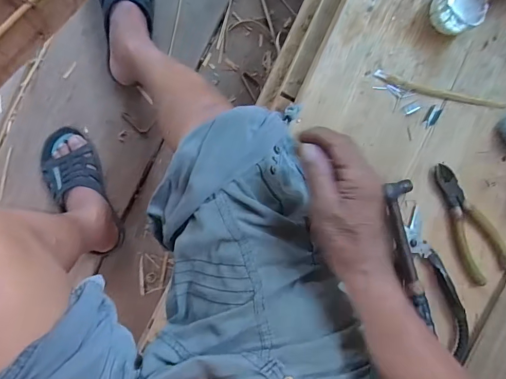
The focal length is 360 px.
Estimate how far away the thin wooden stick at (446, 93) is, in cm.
45.0
